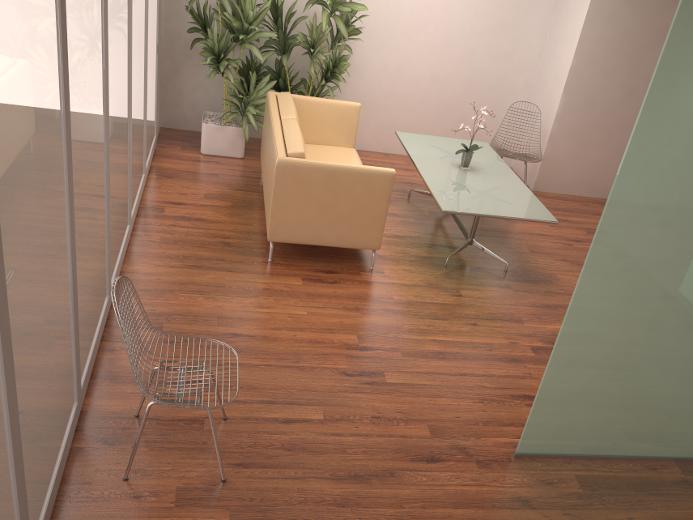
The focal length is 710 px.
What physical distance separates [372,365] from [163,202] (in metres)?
2.61

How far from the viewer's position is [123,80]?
452cm

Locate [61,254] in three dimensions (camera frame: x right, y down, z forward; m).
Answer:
(-1.16, -0.02, 2.93)

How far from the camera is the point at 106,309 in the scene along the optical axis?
4.28 meters

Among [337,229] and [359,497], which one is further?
[337,229]

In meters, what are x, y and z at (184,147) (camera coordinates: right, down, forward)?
(-1.61, -1.12, 7.26)

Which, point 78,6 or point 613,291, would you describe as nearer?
point 78,6

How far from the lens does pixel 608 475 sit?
3.77 metres

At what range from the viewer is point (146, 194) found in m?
6.08

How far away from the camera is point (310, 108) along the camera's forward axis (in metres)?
6.60

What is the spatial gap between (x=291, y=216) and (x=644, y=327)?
8.61 feet

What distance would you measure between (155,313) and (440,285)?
2140 mm

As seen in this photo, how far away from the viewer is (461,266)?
5816mm

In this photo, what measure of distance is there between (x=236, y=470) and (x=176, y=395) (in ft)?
1.74

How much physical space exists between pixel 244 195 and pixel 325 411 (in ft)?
9.78

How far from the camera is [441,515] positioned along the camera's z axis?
332 cm

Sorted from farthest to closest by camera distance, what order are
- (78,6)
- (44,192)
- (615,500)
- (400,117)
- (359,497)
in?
1. (400,117)
2. (615,500)
3. (359,497)
4. (78,6)
5. (44,192)

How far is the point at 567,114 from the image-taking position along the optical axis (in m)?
7.43

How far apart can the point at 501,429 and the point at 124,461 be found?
204cm

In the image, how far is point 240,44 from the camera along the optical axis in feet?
23.5

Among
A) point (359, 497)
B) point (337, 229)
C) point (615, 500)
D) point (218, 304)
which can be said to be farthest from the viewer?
point (337, 229)

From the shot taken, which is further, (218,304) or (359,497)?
(218,304)

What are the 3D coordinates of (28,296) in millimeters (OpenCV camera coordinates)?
(-1076, 123, 2438)
